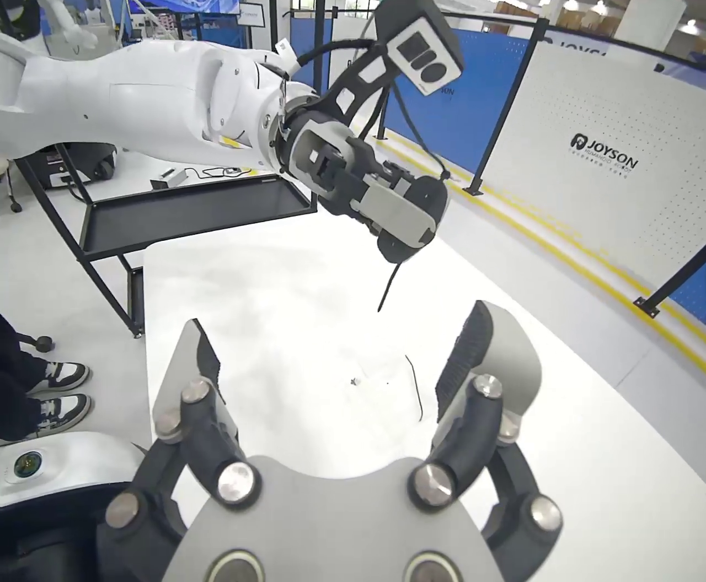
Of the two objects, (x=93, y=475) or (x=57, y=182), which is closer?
(x=93, y=475)

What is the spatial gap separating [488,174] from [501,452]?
216.8 centimetres

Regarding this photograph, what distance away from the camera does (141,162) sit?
1.822 meters

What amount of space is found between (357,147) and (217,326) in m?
0.322

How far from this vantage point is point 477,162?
6.188 ft

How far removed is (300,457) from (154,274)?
370mm

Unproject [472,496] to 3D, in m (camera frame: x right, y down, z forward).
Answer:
(0.133, 0.222, 0.271)

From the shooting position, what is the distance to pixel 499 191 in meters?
1.802

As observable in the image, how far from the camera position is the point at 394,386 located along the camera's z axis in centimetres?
35.0

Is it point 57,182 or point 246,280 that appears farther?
point 57,182

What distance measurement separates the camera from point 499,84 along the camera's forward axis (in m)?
1.606

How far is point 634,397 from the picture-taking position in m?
0.976

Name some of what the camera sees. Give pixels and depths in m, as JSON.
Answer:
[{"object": "black metal cart", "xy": [192, 216], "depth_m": 0.883}]

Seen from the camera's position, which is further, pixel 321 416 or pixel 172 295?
pixel 172 295

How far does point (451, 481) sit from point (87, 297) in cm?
148.6

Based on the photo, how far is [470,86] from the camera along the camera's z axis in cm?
174.9

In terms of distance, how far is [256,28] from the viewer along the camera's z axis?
9.127ft

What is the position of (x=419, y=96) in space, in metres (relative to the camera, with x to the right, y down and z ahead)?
(0.584, -1.513, 2.064)
